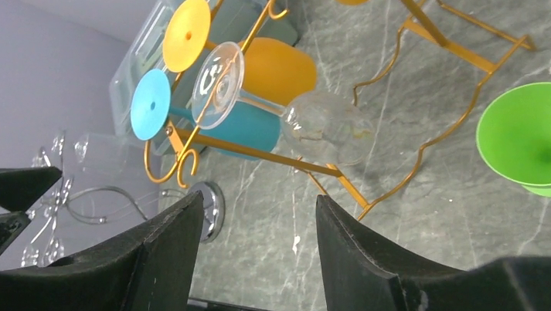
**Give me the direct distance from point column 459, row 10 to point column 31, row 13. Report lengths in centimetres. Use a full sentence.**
The segment joining point column 459, row 10 and point column 31, row 13 has a length of 96.8 centimetres.

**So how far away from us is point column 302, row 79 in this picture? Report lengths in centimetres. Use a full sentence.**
Point column 302, row 79 lies at roughly 40.6 centimetres from the camera.

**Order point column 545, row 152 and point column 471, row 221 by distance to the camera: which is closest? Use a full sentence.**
Of point column 545, row 152 and point column 471, row 221, the shallower in depth is point column 545, row 152.

